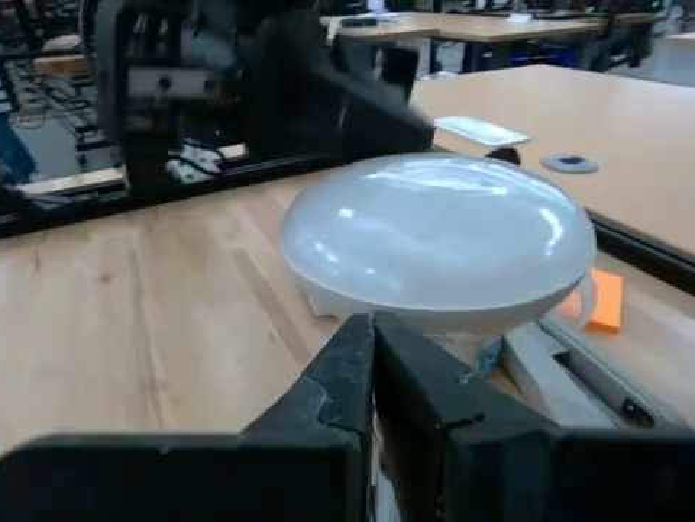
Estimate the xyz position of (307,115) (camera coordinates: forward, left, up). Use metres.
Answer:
(0.202, 0.017, 0.063)

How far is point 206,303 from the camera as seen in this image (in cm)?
39.4

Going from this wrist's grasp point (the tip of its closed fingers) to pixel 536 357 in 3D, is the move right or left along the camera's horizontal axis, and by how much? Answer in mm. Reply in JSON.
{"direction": "right", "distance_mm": 108}

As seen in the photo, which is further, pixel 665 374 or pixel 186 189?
pixel 186 189

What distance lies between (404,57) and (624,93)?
999mm

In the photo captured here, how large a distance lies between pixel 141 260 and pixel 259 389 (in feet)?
0.735

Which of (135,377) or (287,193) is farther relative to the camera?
(287,193)

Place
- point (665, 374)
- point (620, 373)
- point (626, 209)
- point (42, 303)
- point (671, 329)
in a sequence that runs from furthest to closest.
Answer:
point (626, 209), point (42, 303), point (671, 329), point (665, 374), point (620, 373)

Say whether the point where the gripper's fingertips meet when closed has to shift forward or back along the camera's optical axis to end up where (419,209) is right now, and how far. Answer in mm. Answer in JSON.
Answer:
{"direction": "forward", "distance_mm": 49}

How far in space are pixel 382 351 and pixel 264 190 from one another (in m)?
0.538

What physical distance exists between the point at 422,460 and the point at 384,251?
0.252 ft

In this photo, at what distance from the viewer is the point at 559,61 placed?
2789 millimetres

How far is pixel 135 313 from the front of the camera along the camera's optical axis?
1.253 ft

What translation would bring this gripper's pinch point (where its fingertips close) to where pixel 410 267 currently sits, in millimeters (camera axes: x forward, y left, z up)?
(27, -12, 16)

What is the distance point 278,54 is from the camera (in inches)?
7.51

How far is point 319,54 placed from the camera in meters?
0.198

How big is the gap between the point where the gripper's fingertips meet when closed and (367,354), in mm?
28

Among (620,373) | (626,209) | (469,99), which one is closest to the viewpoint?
(620,373)

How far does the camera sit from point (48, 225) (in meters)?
0.520

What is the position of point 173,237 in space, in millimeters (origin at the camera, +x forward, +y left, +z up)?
(498, 188, 26)

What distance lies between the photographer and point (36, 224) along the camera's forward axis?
1.686ft

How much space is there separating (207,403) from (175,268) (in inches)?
7.13

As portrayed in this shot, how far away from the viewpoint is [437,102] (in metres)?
1.012

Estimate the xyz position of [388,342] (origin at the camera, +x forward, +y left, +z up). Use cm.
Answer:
(8.9, -0.8, -1.5)

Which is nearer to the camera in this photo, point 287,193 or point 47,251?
point 47,251

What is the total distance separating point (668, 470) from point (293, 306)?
360mm

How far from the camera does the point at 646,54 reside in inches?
118.22
